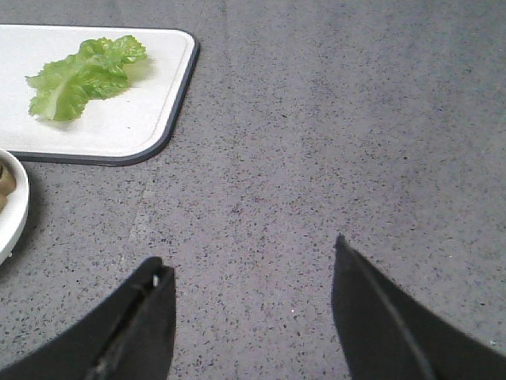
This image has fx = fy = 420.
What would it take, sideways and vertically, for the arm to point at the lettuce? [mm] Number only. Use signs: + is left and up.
+174, +6
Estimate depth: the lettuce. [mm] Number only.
461
